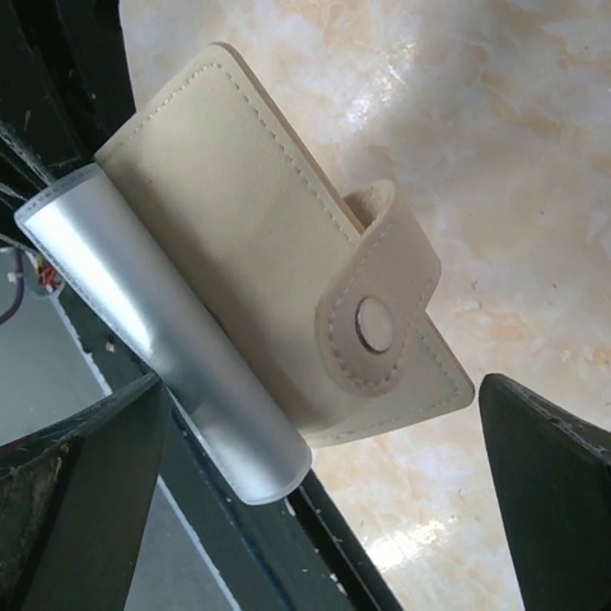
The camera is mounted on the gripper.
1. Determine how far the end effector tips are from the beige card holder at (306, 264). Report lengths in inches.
Close to 1.5 inches.
